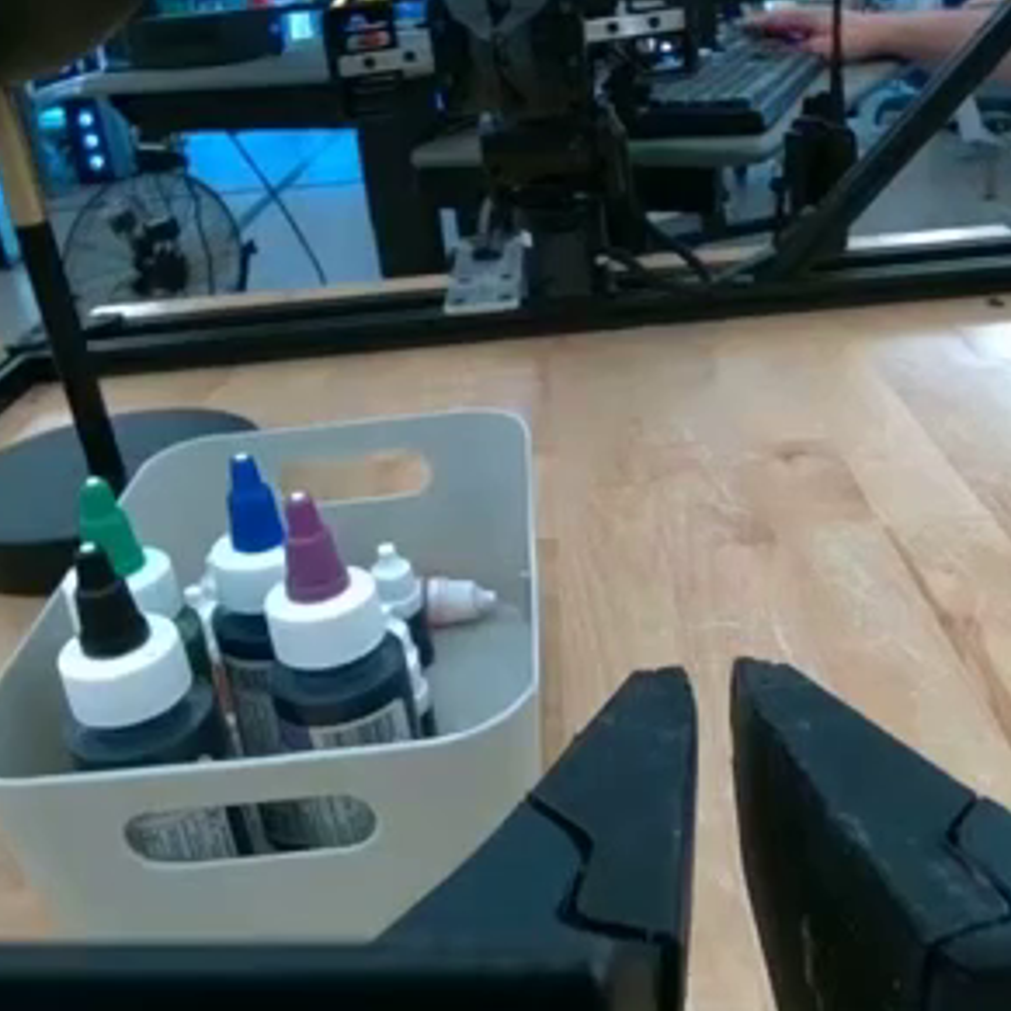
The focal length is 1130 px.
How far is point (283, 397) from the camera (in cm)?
68.9
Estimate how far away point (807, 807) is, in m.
0.08
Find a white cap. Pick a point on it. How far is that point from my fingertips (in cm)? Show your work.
Where the fingertips would meet: at (700, 692), depth ~ 11.0 cm
White cap: at (119, 689), depth ~ 25.6 cm
Ahead = object depth - fingertip depth = 25.6 - 11.0 = 14.6 cm
Right of the fingertips ~ -11.9 cm
Down from the fingertips ~ 2.5 cm
Total distance = sqrt(ahead**2 + right**2 + down**2) = sqrt(14.6**2 + (-11.9)**2 + 2.5**2) = 19.0 cm
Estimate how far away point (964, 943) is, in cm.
5.7
